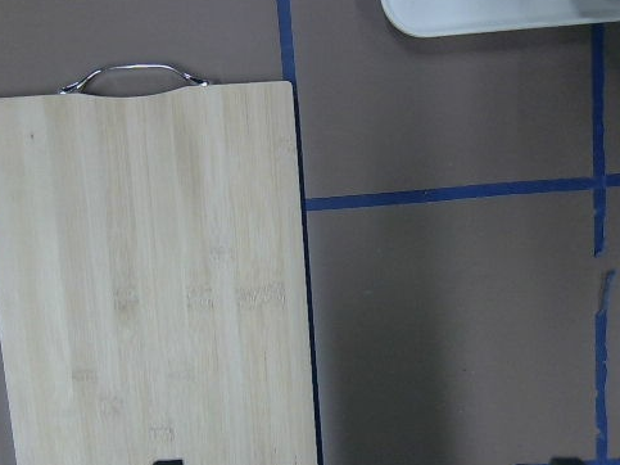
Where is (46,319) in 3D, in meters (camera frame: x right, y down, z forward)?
(-0.202, 0.067, 0.456)

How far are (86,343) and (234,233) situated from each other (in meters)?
0.143

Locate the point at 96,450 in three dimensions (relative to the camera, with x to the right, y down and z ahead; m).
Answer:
(-0.169, 0.172, 0.465)

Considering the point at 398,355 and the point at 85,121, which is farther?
the point at 398,355

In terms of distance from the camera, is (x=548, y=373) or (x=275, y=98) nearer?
(x=275, y=98)

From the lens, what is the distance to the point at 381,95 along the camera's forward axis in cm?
46.1

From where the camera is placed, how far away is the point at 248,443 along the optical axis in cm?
46.8

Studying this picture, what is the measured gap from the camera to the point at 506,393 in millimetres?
481

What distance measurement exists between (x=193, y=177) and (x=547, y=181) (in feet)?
0.899

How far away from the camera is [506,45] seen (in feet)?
1.507

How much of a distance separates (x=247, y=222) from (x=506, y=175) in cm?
20.5

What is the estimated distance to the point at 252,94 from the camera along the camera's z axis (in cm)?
44.9

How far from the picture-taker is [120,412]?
0.462 metres

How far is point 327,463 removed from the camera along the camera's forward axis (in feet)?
1.581

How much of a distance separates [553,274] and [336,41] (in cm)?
24.9

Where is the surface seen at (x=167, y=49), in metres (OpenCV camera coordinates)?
(-0.107, -0.137, 0.455)

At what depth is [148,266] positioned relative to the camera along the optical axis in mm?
454

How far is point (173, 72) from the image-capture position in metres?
0.455

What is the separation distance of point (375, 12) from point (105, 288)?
0.959 feet

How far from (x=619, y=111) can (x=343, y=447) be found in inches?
13.56
